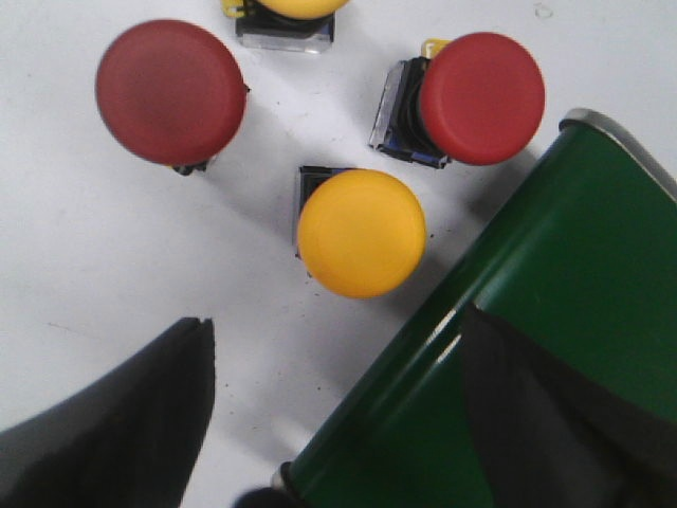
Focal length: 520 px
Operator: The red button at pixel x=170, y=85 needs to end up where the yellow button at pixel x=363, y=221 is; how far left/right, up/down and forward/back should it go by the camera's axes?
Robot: Right: 5 cm, then down: 4 cm, then forward: 1 cm.
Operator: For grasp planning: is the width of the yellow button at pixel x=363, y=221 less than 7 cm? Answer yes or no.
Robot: Yes.
